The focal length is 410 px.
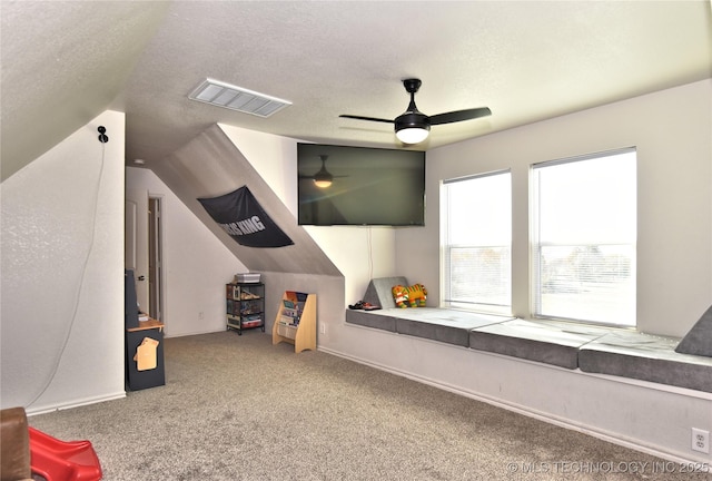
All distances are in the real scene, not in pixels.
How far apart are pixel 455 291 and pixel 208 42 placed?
369cm

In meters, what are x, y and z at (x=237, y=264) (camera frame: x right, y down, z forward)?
(-1.94, 0.39, 6.77)

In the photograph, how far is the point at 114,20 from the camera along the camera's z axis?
2000 mm

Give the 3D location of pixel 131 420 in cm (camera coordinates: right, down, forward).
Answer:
(-171, 137, 315)

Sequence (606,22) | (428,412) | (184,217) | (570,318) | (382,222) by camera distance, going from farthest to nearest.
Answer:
(184,217), (382,222), (570,318), (428,412), (606,22)

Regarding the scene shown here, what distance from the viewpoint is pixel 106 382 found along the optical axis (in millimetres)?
3596

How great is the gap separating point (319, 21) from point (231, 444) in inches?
105

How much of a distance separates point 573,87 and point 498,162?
1288mm

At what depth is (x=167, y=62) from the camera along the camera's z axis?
8.93ft

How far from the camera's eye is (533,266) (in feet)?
13.6

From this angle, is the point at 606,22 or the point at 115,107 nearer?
the point at 606,22

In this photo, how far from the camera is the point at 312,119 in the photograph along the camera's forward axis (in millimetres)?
3934

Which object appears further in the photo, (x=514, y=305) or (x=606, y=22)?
(x=514, y=305)

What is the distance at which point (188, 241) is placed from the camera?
6.29m

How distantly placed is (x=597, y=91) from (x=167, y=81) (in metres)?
3.31

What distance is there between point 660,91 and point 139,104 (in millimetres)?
4256

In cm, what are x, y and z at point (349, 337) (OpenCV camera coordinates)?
(-7, 115, 487)

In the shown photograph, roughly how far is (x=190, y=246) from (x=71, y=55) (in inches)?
175

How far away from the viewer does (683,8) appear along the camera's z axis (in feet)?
6.91

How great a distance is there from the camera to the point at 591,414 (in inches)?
113

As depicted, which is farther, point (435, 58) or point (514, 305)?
point (514, 305)

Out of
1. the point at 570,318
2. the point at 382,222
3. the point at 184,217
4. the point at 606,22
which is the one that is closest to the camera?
the point at 606,22

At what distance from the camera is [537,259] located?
414 centimetres
